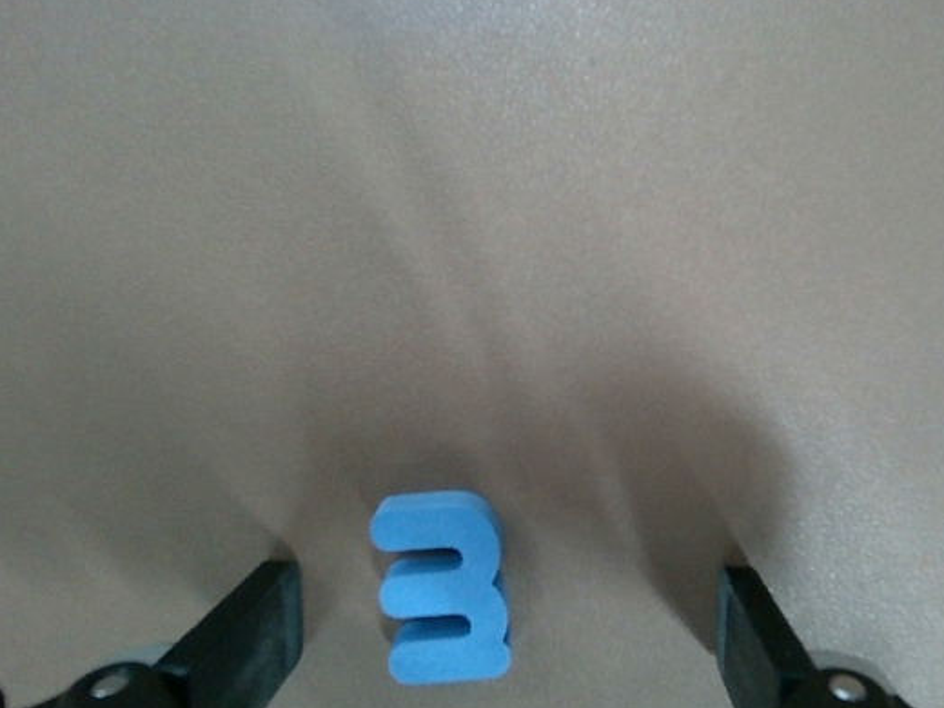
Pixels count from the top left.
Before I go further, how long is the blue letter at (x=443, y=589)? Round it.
4 cm, roughly.
